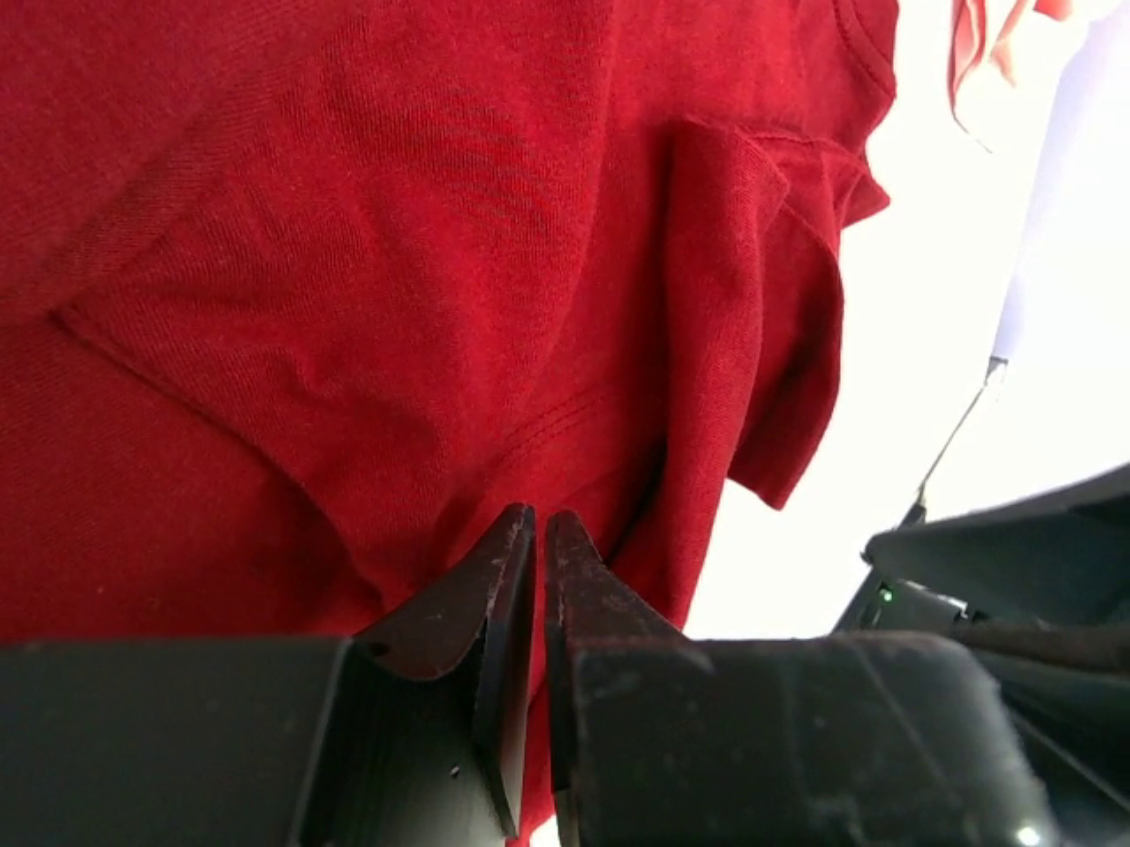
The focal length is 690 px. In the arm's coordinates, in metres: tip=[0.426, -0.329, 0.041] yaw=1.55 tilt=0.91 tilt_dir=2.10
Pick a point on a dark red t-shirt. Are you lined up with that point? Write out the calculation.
Dark red t-shirt: at (355, 318)
Spot straight below the gripper: (498, 486)
Error right in the image ~ -0.031 m
Error up in the image ~ 0.048 m
Image right, in the arm's axes = (cos(yaw), sin(yaw)) = (cos(1.55), sin(1.55)) = (0.021, 1.000)
Image up, in the arm's axes = (-sin(yaw), cos(yaw)) = (-1.000, 0.021)
Move = error right * image right + error up * image up = -0.031 * (0.021, 1.000) + 0.048 * (-1.000, 0.021) = (-0.049, -0.030) m
Goal = tip + move = (0.426, -0.329) + (-0.049, -0.030) = (0.377, -0.359) m
Length of the move = sqrt((-0.049)**2 + (-0.030)**2) = 0.057 m
Lined up (within 0.02 m)? 0.057 >= 0.02, so no
